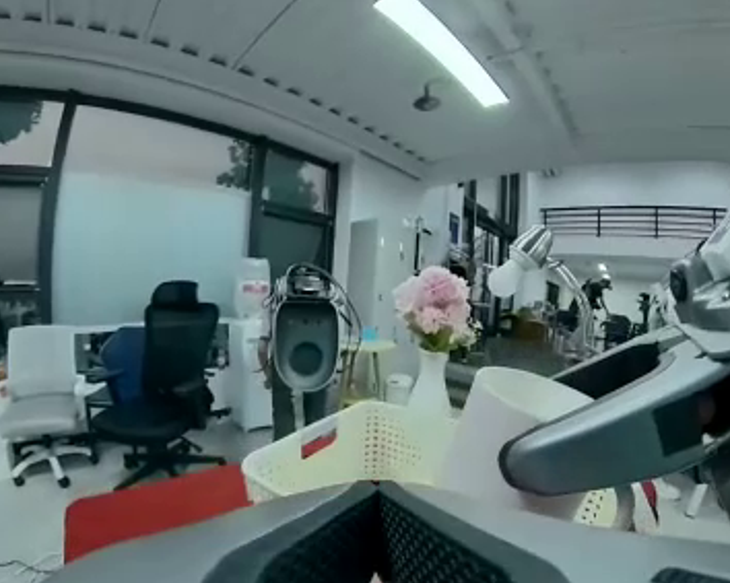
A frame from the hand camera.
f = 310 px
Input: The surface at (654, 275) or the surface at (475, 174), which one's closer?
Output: surface at (475, 174)
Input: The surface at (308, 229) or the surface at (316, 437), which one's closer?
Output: surface at (316, 437)
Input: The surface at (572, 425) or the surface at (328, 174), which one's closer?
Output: surface at (572, 425)
